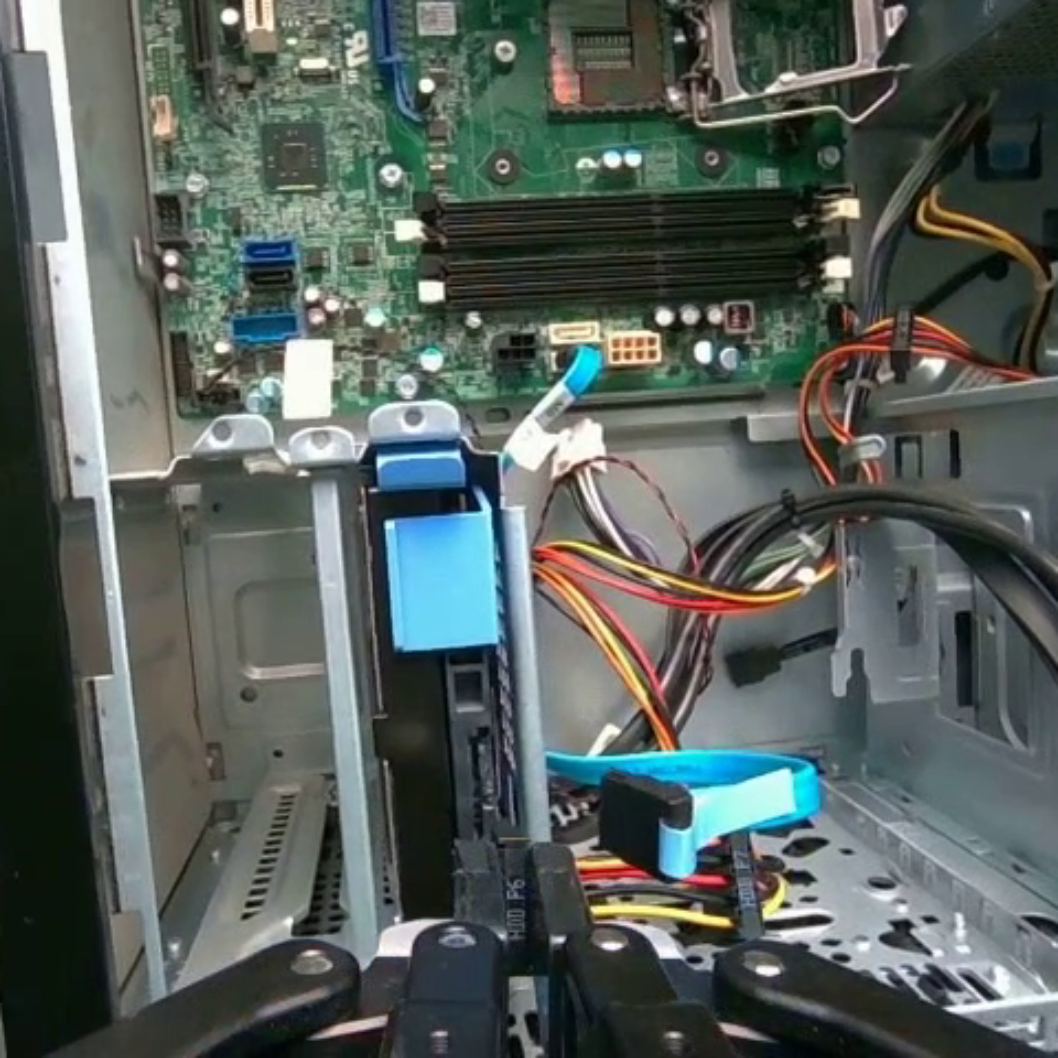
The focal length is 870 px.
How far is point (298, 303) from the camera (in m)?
0.30
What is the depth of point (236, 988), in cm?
9.4
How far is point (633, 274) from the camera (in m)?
0.31
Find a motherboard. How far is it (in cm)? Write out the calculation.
Pixel: (417, 197)
Opposite edges: (153, 209), (829, 209)
Apparent size = 829 - 153 = 676 px
Physical size ≈ 23.3 cm
Depth = focal length × physical size / apparent size = 870 × 23.3 / 676 = 30.0 cm
